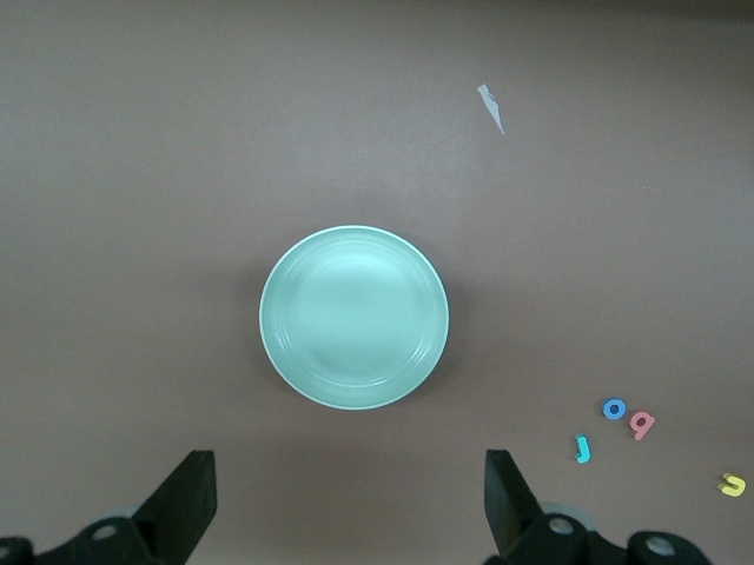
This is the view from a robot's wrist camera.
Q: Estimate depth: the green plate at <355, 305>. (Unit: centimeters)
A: around 49.7 cm
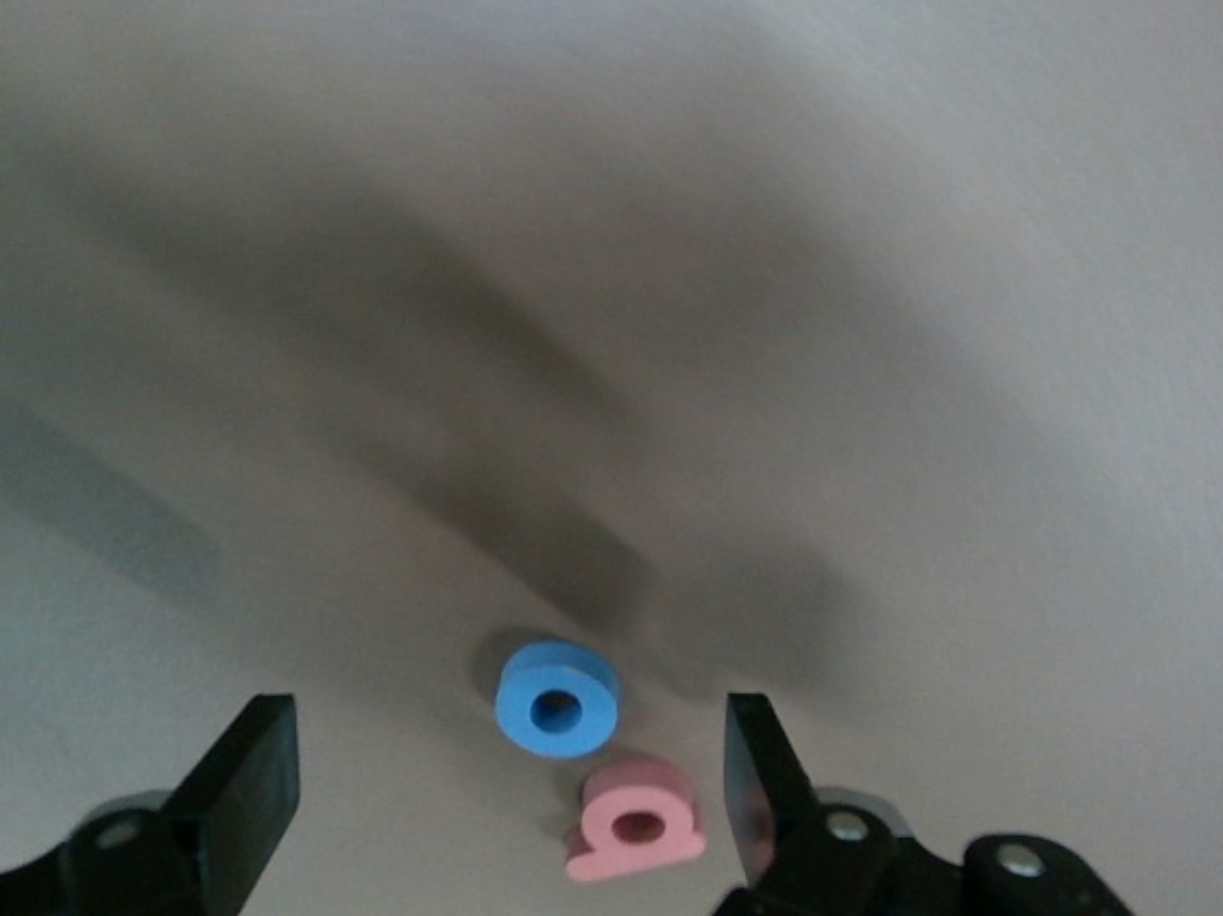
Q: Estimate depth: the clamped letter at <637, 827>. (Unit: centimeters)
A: around 18.7 cm
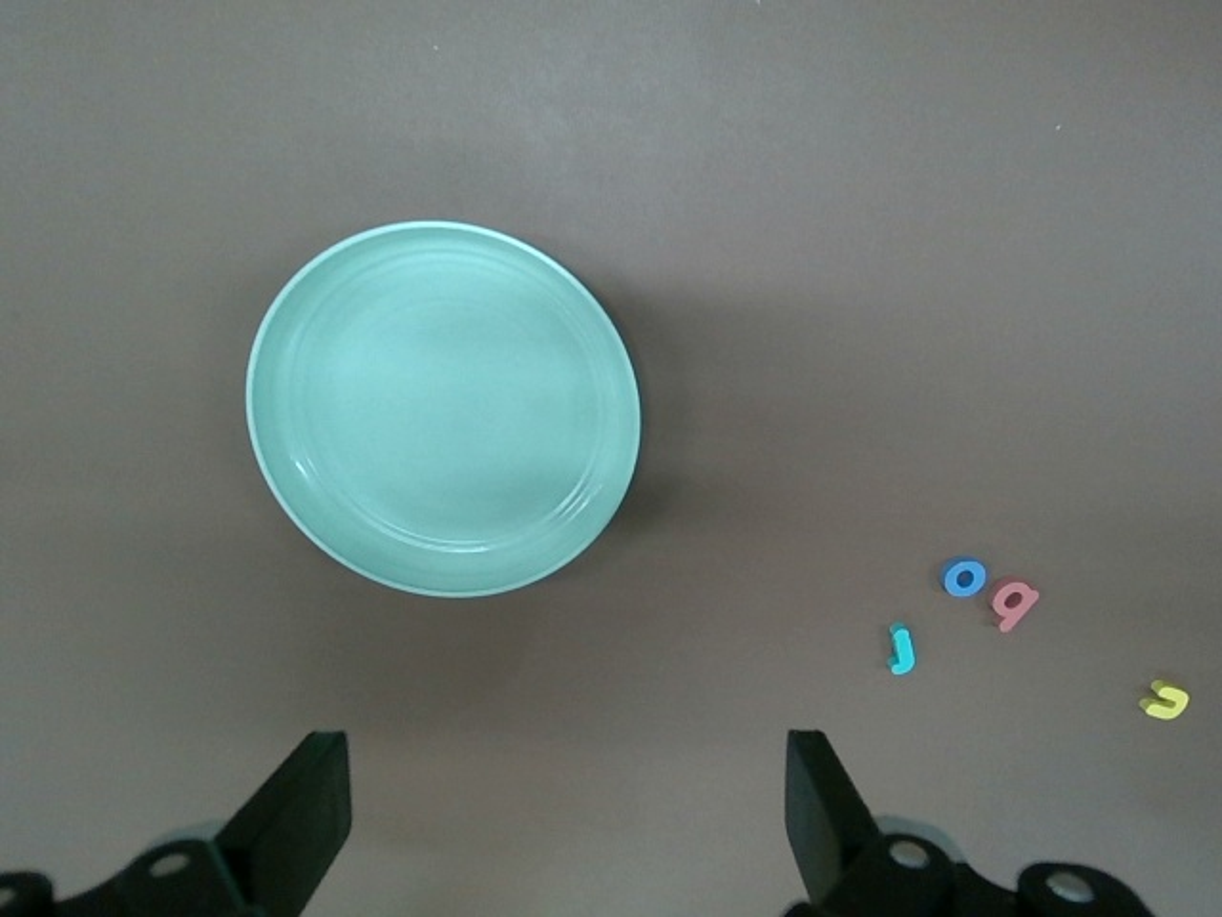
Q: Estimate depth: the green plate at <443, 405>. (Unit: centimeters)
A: around 39.5 cm
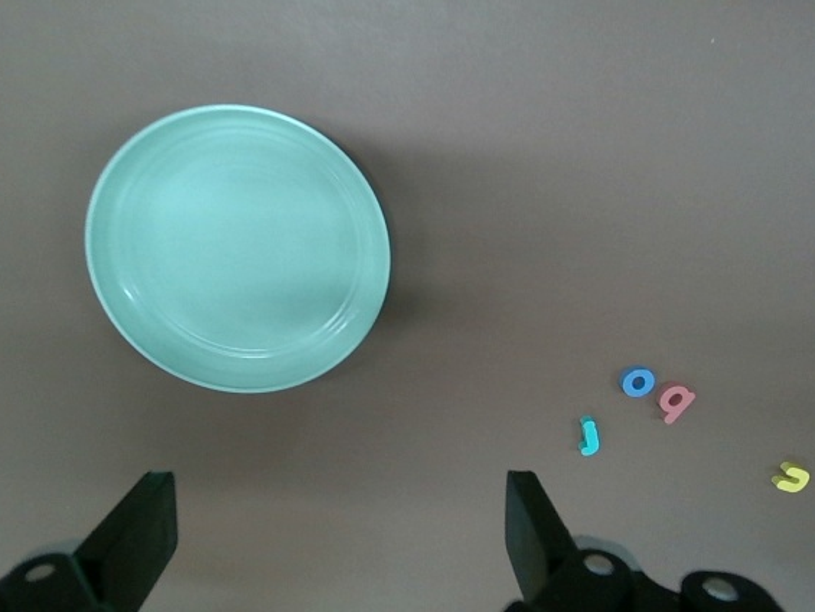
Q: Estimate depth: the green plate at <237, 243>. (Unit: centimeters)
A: around 38.6 cm
